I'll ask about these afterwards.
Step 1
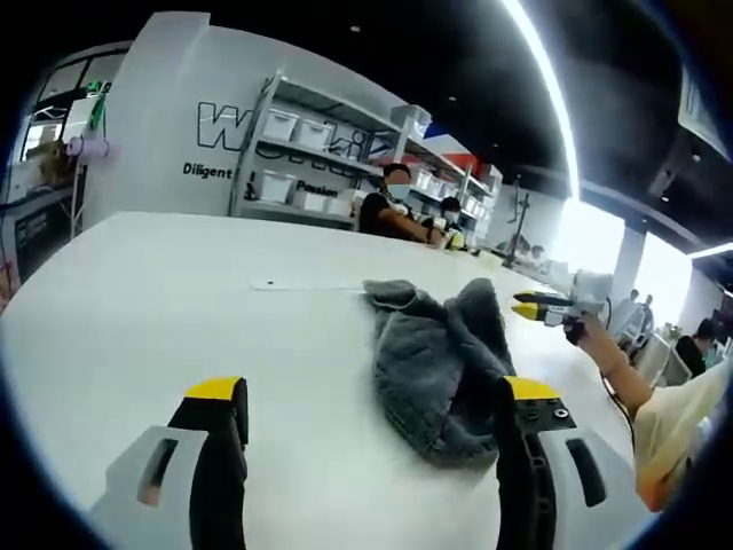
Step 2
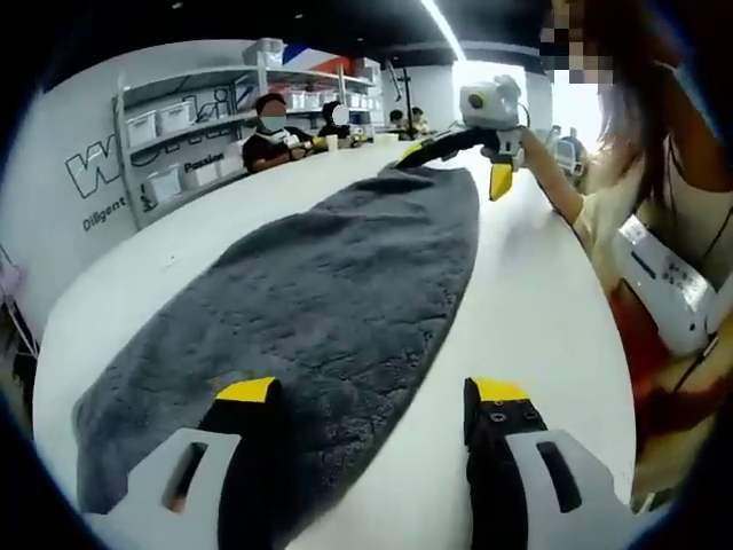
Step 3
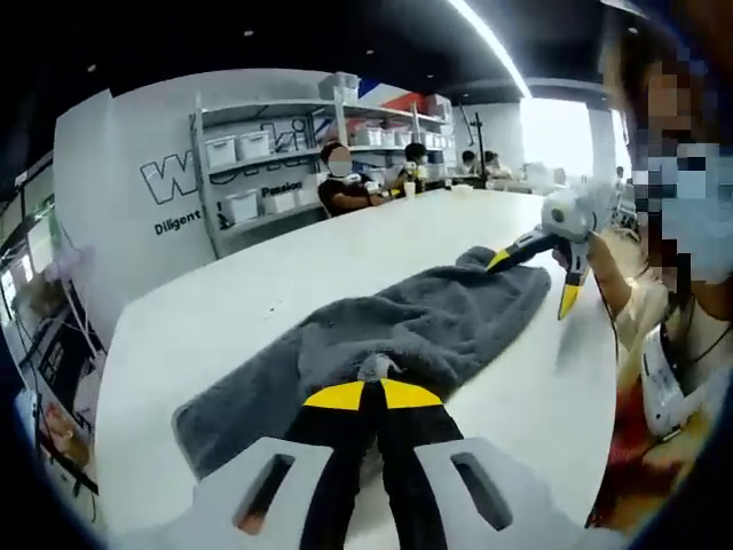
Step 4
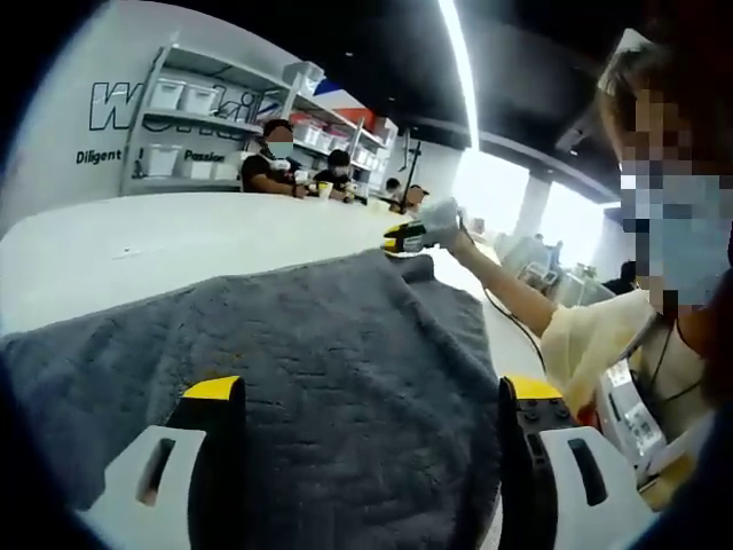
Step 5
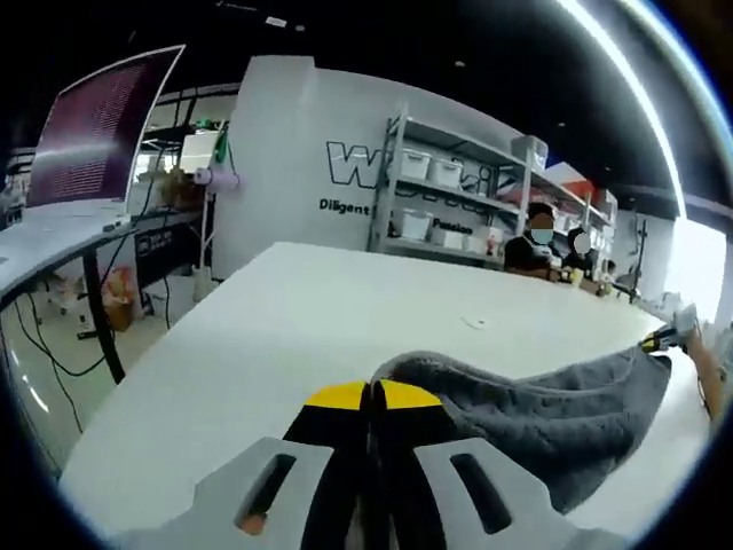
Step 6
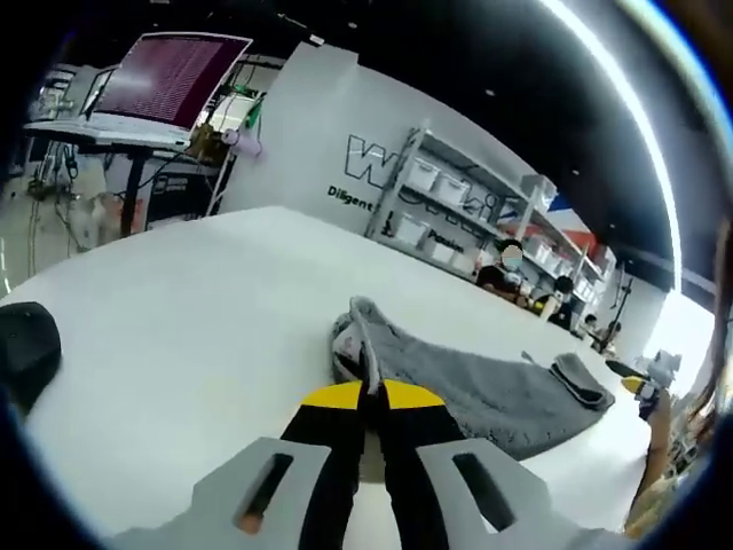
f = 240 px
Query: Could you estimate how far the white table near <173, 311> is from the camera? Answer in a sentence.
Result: From where the picture was taken, the white table near <173, 311> is about 14.5cm away.
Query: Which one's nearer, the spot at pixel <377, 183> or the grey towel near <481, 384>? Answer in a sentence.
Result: Of the spot at pixel <377, 183> and the grey towel near <481, 384>, the lower depth value goes to the grey towel near <481, 384>.
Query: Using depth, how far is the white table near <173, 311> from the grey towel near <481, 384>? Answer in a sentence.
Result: The straight-line distance between the white table near <173, 311> and the grey towel near <481, 384> is 29.7cm.
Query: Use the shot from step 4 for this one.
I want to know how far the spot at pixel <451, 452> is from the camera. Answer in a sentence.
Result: The spot at pixel <451, 452> is at a depth of 12.9cm.
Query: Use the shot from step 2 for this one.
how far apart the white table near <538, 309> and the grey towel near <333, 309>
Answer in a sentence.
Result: Measured in 3D, the distance from the white table near <538, 309> to the grey towel near <333, 309> is 16.9cm.
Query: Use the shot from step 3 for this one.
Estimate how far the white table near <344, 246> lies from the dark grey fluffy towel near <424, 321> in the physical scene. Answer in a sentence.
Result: The distance from the dark grey fluffy towel near <424, 321> to the white table near <344, 246> is 48.4cm.
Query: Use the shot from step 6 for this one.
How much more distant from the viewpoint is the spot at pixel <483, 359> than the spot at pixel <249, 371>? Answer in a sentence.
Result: From the viewpoint, the spot at pixel <483, 359> is farther than the spot at pixel <249, 371> by approximately 13.6cm.
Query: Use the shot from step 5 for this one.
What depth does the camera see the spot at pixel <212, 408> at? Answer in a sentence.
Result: Judging by eye, the spot at pixel <212, 408> is 14.3cm from the camera.
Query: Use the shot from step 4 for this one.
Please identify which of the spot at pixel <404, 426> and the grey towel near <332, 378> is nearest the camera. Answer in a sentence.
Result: Comparing how far the spot at pixel <404, 426> and the grey towel near <332, 378> are from the camera, the nearer is the spot at pixel <404, 426>.
